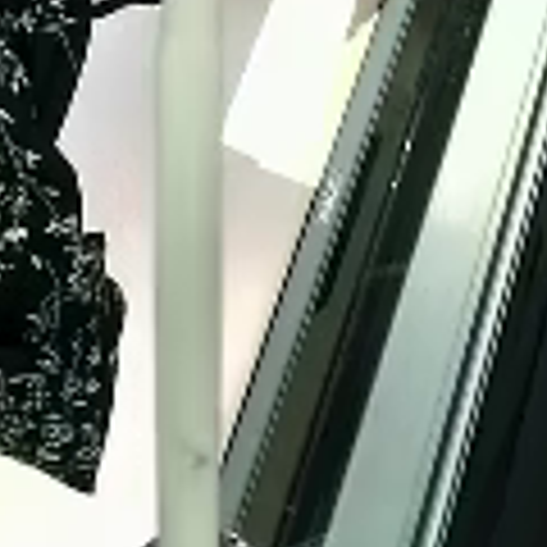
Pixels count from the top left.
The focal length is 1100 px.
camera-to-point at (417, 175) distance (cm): 43.2
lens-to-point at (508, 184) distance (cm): 43.6
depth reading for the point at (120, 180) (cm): 39.1
